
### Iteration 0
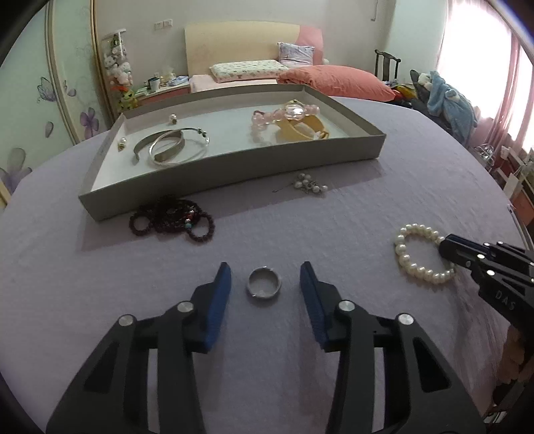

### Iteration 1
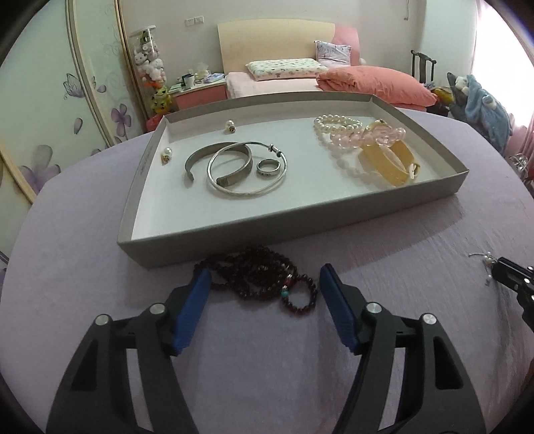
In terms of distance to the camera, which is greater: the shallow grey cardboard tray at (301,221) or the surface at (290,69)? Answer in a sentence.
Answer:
Given the shallow grey cardboard tray at (301,221) and the surface at (290,69), the farther one from the lens is the surface at (290,69).
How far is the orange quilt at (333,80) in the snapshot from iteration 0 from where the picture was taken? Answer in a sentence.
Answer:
Seen from the camera, the orange quilt at (333,80) in the snapshot from iteration 0 lies at a depth of 95.9cm.
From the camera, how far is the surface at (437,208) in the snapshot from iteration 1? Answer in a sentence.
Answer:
Seen from the camera, the surface at (437,208) in the snapshot from iteration 1 lies at a depth of 15.2cm.
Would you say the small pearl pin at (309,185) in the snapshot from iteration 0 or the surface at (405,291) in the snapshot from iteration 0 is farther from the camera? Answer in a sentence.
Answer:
Of the small pearl pin at (309,185) in the snapshot from iteration 0 and the surface at (405,291) in the snapshot from iteration 0, the one sitting further away is the small pearl pin at (309,185) in the snapshot from iteration 0.
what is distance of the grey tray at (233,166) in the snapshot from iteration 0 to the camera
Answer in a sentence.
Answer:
Looking through the camera, the grey tray at (233,166) in the snapshot from iteration 0 is about 16.5cm away.
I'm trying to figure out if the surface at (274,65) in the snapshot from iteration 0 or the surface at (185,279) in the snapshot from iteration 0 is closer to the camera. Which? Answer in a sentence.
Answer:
Comparing the surface at (274,65) in the snapshot from iteration 0 and the surface at (185,279) in the snapshot from iteration 0, the smaller distance from the camera belongs to the surface at (185,279) in the snapshot from iteration 0.
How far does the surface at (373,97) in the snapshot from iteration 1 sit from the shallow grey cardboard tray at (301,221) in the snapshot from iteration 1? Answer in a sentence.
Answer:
As the crow flies, the shallow grey cardboard tray at (301,221) in the snapshot from iteration 1 to the surface at (373,97) in the snapshot from iteration 1 is 29.1cm.
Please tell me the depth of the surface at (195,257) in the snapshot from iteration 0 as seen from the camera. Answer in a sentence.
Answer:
Seen from the camera, the surface at (195,257) in the snapshot from iteration 0 lies at a depth of 13.5cm.
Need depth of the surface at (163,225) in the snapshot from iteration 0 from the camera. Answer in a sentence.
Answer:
The surface at (163,225) in the snapshot from iteration 0 is at a depth of 14.5cm.
